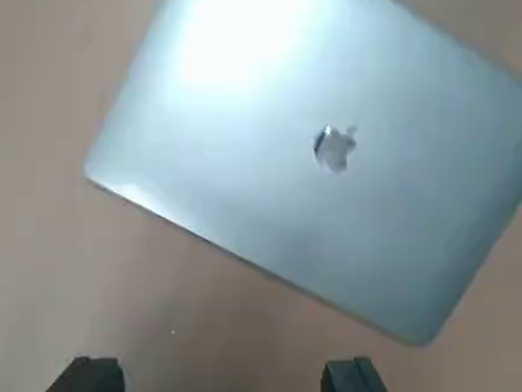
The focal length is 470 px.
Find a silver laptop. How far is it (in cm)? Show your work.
Position in the image: (296, 119)
Edges: (147, 36), (508, 221)
Apparent span = √((508 - 147)² + (221 - 36)²) = 406 px
Physical span ≈ 30.3 cm
Depth = focal length · physical span / apparent span = 470 · 30.3 / 406 = 35.1 cm
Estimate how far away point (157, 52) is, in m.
0.328
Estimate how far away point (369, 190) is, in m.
0.354
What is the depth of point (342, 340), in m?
0.383
